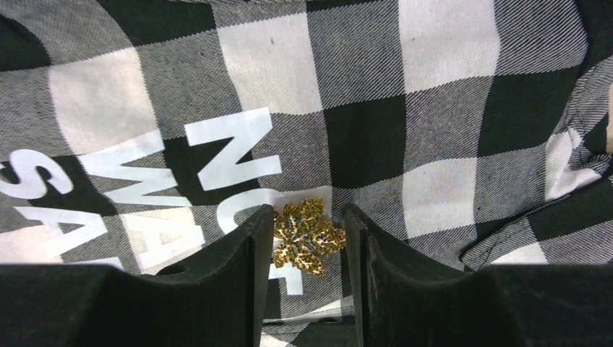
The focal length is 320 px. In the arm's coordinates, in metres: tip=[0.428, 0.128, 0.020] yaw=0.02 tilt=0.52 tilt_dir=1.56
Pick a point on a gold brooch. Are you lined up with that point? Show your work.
Gold brooch: at (311, 238)
Going straight down, the gripper lands at: (309, 209)
Gap right in the image ≈ 0.001 m
Gap up in the image ≈ -0.017 m
Image right, in the arm's axes = (cos(yaw), sin(yaw)) = (cos(0.02), sin(0.02)) = (1.000, 0.020)
Image up, in the arm's axes = (-sin(yaw), cos(yaw)) = (-0.020, 1.000)
Move = gap right × image right + gap up × image up = 0.001 × (1.000, 0.020) + (-0.017) × (-0.020, 1.000) = (0.001, -0.017) m
New position = tip + move = (0.428, 0.128) + (0.001, -0.017) = (0.429, 0.111) m
Length of the move = √(0.001² + (-0.017)²) = 0.017 m
Lined up (within 0.02 m)? 0.017 < 0.02, so yes
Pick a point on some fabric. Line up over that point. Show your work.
Fabric: at (416, 108)
Going straight down, the gripper lands at: (309, 209)
Gap right in the image ≈ 0.045 m
Gap up in the image ≈ 0.048 m
Image right, in the arm's axes = (cos(yaw), sin(yaw)) = (cos(0.02), sin(0.02)) = (1.000, 0.020)
Image up, in the arm's axes = (-sin(yaw), cos(yaw)) = (-0.020, 1.000)
Move = gap right × image right + gap up × image up = 0.045 × (1.000, 0.020) + 0.048 × (-0.020, 1.000) = (0.044, 0.049) m
New position = tip + move = (0.428, 0.128) + (0.044, 0.049) = (0.472, 0.177) m
Length of the move = √(0.044² + 0.049²) = 0.066 m
Lined up before moving (within 0.02 m)? 0.066 ≥ 0.02, so no
